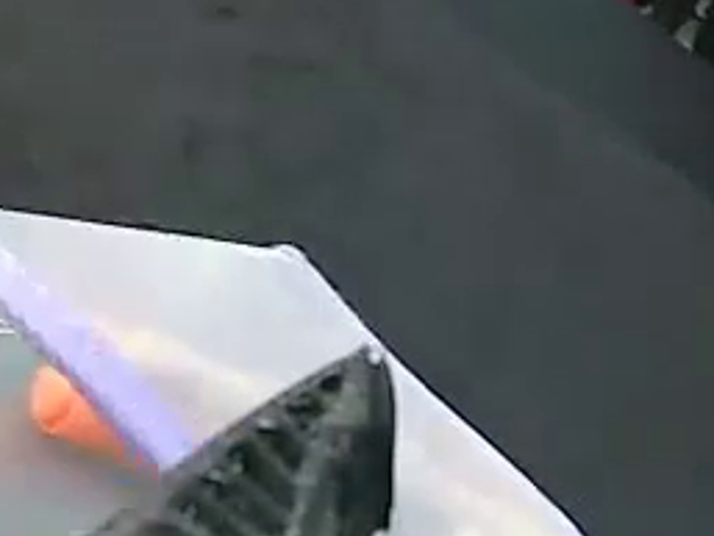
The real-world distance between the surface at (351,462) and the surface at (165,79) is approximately 31.7cm.
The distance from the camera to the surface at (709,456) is 36.6cm.
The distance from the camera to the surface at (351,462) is 12.0cm.
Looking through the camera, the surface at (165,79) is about 42.0cm away.
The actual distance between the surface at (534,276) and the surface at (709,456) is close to 7.7cm.
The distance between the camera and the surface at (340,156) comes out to 41.4cm.
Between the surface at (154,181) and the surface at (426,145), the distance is 9.4cm.
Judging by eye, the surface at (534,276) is 39.7cm from the camera.
